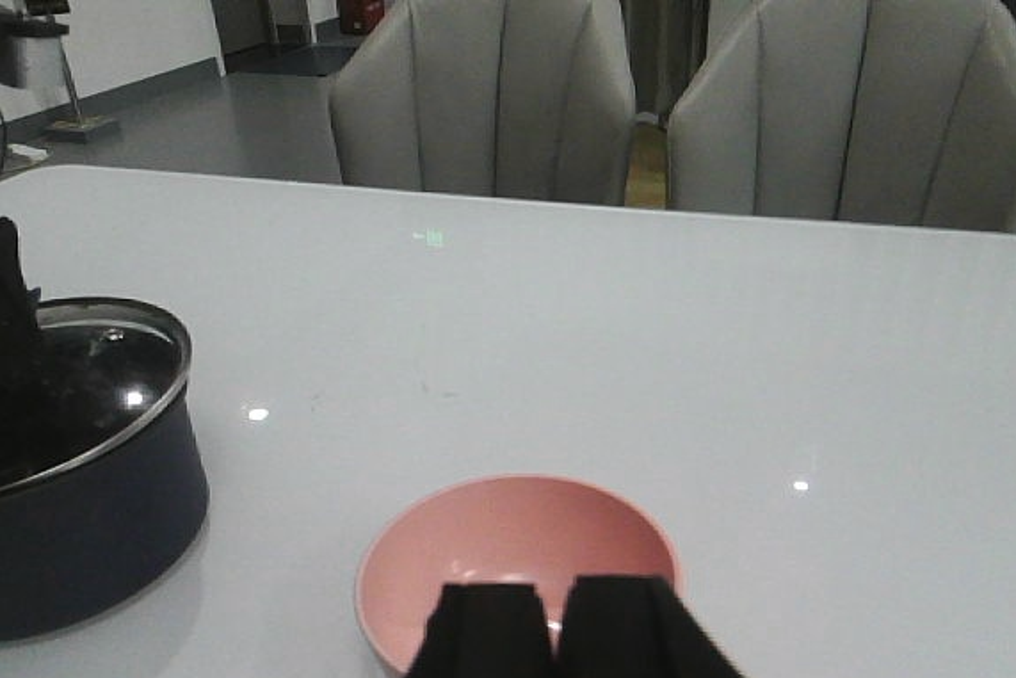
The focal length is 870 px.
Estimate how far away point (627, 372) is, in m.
0.621
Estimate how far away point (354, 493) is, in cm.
50.9
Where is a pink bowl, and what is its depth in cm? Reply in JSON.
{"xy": [525, 529], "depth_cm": 42.2}
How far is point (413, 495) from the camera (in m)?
0.506
